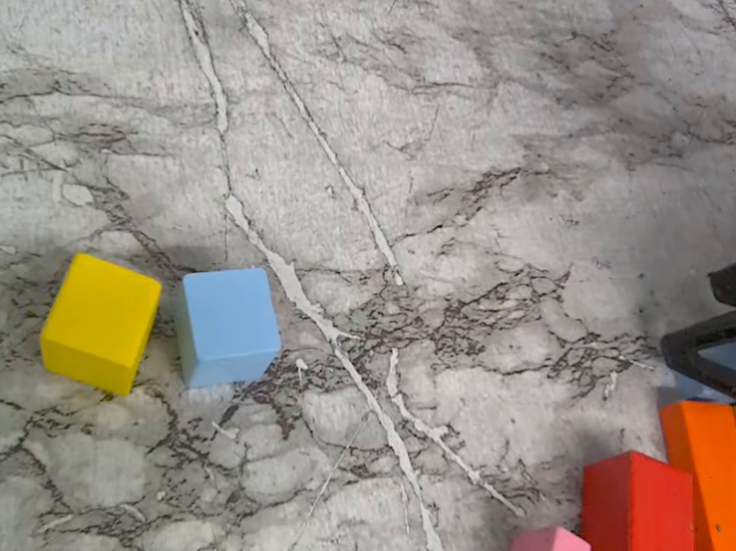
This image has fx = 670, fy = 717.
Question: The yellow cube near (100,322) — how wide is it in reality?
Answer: 3.0 cm

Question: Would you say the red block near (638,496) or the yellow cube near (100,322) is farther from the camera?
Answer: The red block

